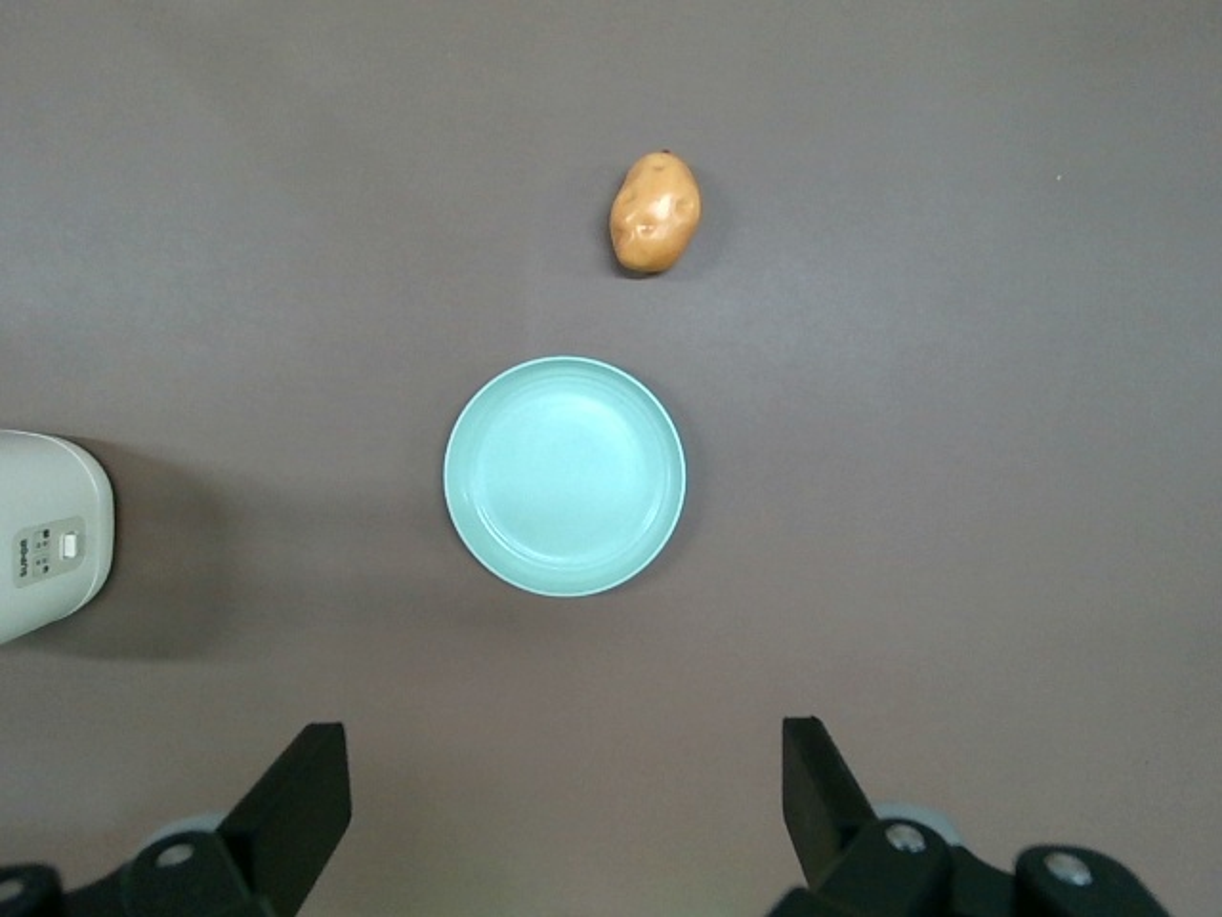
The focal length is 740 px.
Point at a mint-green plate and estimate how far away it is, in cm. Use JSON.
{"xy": [566, 476], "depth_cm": 61.9}
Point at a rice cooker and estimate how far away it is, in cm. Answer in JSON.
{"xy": [48, 554], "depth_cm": 54.5}
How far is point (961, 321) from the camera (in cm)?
61.3
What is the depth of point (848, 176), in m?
0.60
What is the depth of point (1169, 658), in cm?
63.7
